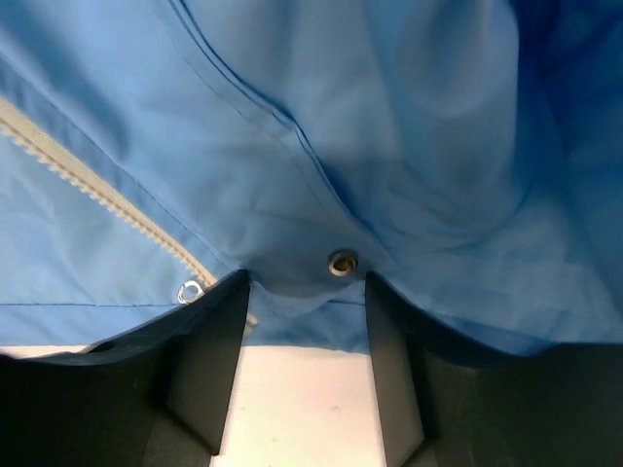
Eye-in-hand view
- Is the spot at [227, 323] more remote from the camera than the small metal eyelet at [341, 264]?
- no
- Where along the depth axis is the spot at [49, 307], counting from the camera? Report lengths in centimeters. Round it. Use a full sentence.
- The distance between the lens and the spot at [49, 307] is 16 cm.
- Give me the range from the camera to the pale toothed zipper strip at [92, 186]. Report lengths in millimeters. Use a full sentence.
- The pale toothed zipper strip at [92, 186] lies at roughly 130 mm from the camera.
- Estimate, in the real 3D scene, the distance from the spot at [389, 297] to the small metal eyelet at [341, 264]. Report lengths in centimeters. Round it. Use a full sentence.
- The segment joining the spot at [389, 297] and the small metal eyelet at [341, 264] has a length of 3 cm.
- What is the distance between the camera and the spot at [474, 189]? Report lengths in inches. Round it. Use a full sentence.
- From the lens, the spot at [474, 189] is about 5 in away.
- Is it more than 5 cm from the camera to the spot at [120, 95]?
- yes
